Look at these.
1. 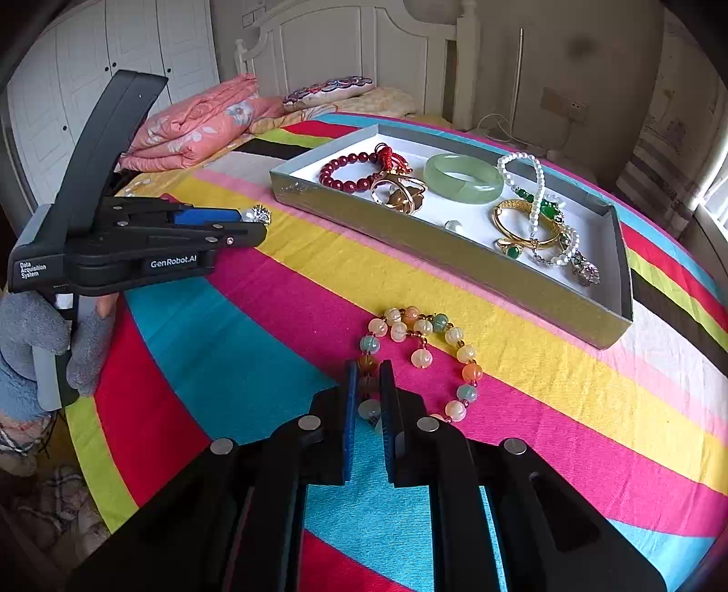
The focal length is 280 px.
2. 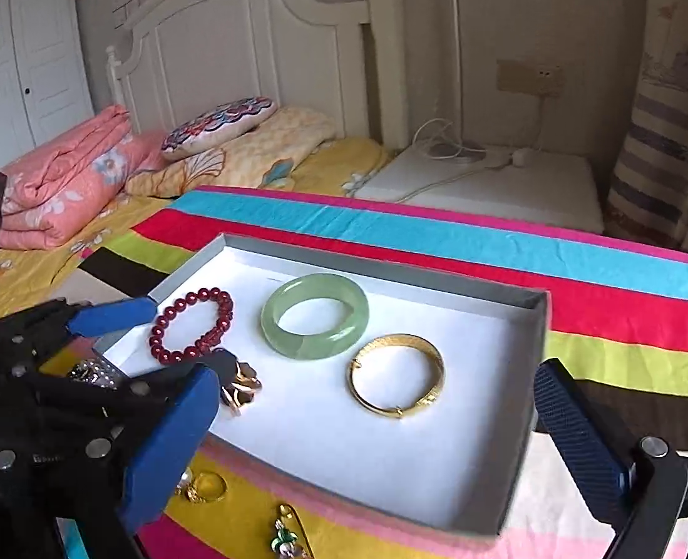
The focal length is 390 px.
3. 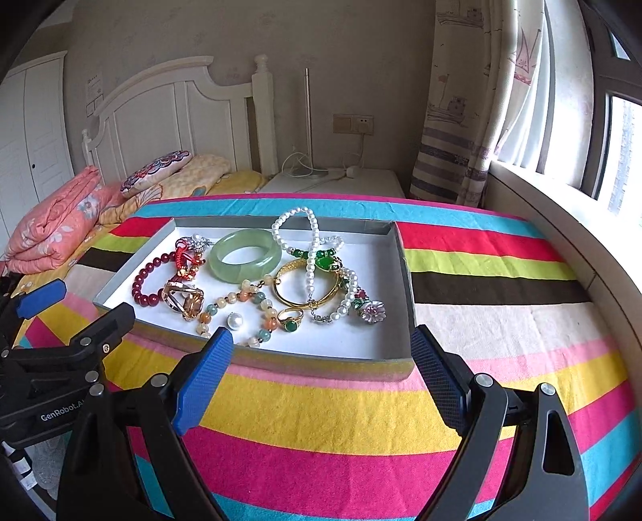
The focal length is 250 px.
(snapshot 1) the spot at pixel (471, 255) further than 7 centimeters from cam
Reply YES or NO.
YES

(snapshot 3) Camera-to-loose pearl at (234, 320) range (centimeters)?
About 18.4 centimeters

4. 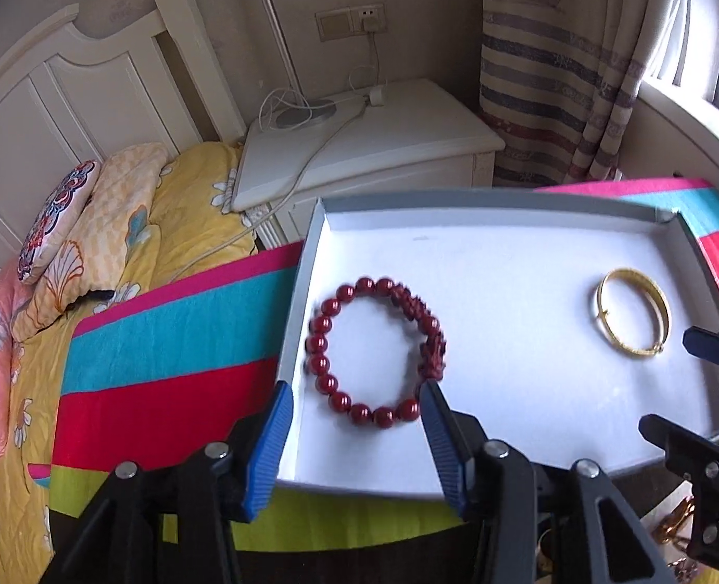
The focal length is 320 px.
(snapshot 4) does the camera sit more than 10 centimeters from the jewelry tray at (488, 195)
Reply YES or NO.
YES

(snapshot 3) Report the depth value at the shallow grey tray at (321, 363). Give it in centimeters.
About 13.8 centimeters

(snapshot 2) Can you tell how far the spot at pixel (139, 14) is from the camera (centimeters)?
About 122.4 centimeters

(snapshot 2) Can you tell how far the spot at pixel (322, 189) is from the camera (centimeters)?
About 88.5 centimeters

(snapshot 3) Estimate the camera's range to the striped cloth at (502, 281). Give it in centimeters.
About 22.5 centimeters

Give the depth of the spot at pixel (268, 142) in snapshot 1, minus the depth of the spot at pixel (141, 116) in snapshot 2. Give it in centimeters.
-120.9 centimeters

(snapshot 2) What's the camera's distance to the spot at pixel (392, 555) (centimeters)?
About 15.0 centimeters

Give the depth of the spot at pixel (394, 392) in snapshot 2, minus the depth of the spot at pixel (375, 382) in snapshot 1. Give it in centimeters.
9.9 centimeters

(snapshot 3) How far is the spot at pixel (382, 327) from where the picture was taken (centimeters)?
About 18.6 centimeters

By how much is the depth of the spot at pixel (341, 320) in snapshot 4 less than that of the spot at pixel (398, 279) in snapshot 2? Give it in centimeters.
10.7 centimeters

